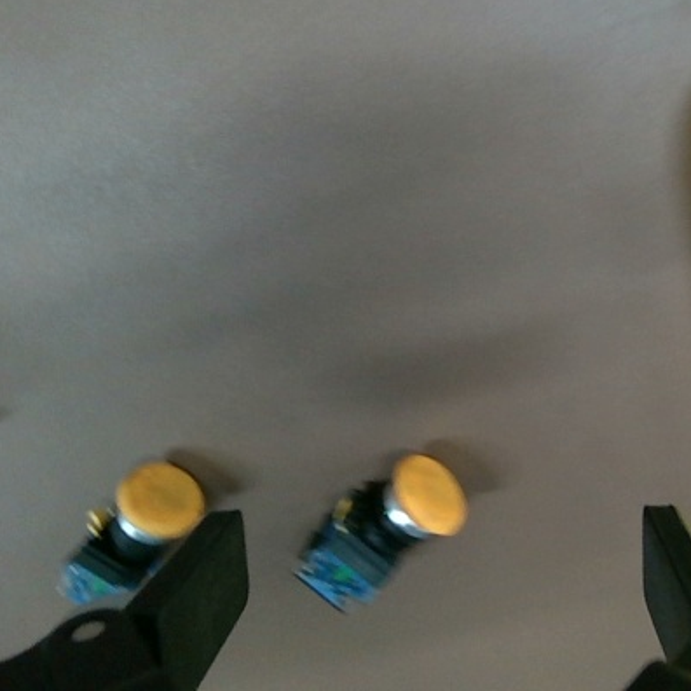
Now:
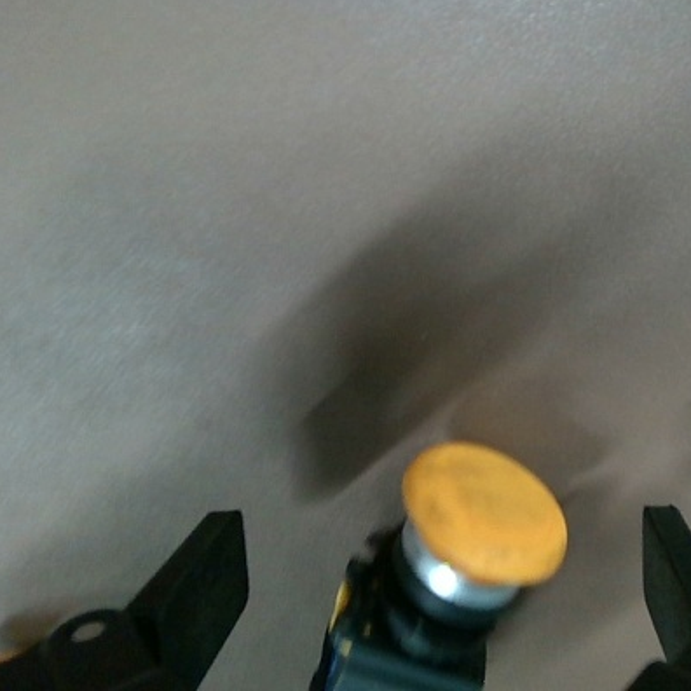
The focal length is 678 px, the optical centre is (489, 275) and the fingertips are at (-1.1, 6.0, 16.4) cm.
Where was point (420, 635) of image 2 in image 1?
[380, 537]
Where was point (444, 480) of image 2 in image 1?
[415, 476]
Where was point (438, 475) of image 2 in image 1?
[413, 472]
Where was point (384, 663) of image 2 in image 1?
[357, 543]
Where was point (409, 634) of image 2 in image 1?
[374, 535]
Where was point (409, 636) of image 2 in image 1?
[374, 535]
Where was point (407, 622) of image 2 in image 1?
[376, 529]
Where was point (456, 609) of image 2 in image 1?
[400, 532]
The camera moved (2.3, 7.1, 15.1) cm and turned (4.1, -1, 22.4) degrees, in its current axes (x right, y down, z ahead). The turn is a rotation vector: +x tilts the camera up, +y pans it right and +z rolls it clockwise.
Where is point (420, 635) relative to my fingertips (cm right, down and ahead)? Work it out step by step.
Same point in image 1: (380, 537)
Lens distortion: small
Without the rotation = (380, 537) rotated by (-4.1, 1, -22.4) degrees = (509, 613)
Shift in x = 509 - 420 = 89 px
Pixels from centre = 509 - 489 = 20 px
Depth = (focal length · move right - pixels from centre · move ahead) / shift = (678 · 2.3 - 20 · 15.1) / 89 = (1559.4 - 302) / 89 = 1257.4 / 89 = 14.1 cm
Right of the camera = (x - centre x) · depth / focal length = (420 - 489) · 14.1 / 678 = -1.4 cm
Down from the camera = (y - centre y) · depth / focal length = (635 - 275) · 14.1 / 678 = 7.5 cm
From the fingertips = (right, down, depth) - fingertips = (-1.4, 7.5, 14.1) - (-1.1, 6.0, 16.4) = (-0.3, 1.5, -2.3) cm
Between the fingers? maybe
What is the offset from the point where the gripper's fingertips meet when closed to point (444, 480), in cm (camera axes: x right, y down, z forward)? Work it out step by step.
Same point in image 1: (415, 476)
Lens distortion: small
Without the rotation = (415, 476) rotated by (-4.1, 1, -22.4) degrees = (519, 540)
Shift in x = 519 - 444 = 75 px
Pixels from centre = 519 - 489 = 30 px
Depth = (focal length · move right - pixels from centre · move ahead) / shift = (678 · 2.3 - 30 · 15.1) / 75 = (1559.4 - 453) / 75 = 1106.4 / 75 = 14.8 cm
Right of the camera = (x - centre x) · depth / focal length = (444 - 489) · 14.8 / 678 = -1.0 cm
Down from the camera = (y - centre y) · depth / focal length = (480 - 275) · 14.8 / 678 = 4.5 cm
From the fingertips = (right, down, depth) - fingertips = (-1.0, 4.5, 14.8) - (-1.1, 6.0, 16.4) = (0.1, -1.5, -1.6) cm
Between the fingers? maybe
